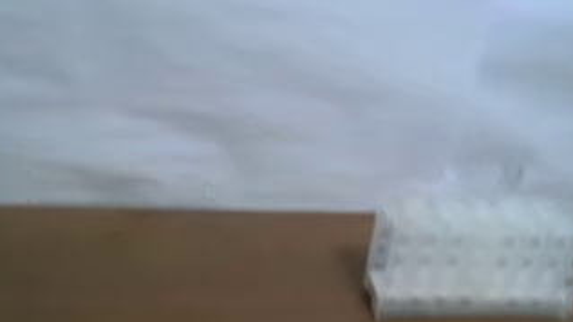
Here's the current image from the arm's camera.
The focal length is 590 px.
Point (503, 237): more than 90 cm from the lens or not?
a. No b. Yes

a. No

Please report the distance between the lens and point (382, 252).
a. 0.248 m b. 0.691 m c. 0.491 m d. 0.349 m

c. 0.491 m

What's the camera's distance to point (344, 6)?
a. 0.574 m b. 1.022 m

a. 0.574 m

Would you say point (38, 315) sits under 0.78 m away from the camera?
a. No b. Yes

b. Yes

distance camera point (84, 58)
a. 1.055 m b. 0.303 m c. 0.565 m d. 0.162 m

c. 0.565 m

